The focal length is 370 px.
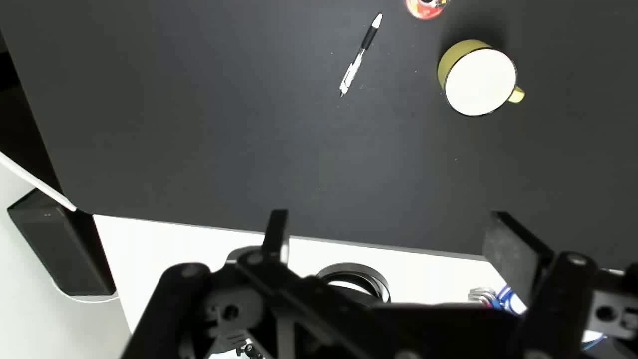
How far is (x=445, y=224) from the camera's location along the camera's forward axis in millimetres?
741

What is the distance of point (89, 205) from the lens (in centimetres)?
79.7

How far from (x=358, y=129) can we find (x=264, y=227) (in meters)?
0.30

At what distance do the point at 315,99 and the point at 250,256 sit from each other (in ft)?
1.76

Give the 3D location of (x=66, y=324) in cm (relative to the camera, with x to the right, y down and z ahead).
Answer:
(-102.2, 57.6, 146.9)

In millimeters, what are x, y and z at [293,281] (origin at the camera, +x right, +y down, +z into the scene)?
(-7, 27, 98)

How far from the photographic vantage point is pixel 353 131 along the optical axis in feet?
2.13

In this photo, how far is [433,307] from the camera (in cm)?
9.6

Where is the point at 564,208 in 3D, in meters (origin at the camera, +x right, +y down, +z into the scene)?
(0.466, 0.051, 0.699)

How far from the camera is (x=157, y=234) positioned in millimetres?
833

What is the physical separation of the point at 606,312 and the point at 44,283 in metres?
1.73

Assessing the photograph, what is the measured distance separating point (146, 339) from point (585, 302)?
103mm

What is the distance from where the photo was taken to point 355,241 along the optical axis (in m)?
0.79

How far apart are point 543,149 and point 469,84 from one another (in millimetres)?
242

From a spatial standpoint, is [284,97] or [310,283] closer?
[310,283]

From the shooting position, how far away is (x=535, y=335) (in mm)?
75

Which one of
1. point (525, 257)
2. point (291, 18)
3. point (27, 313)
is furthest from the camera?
point (27, 313)

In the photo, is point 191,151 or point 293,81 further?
point 191,151

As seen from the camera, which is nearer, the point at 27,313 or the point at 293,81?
the point at 293,81

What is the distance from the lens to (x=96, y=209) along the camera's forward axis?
0.80 m

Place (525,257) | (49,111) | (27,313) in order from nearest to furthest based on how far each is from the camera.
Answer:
1. (525,257)
2. (49,111)
3. (27,313)

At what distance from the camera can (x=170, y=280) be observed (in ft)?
0.34

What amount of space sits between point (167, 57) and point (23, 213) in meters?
1.00
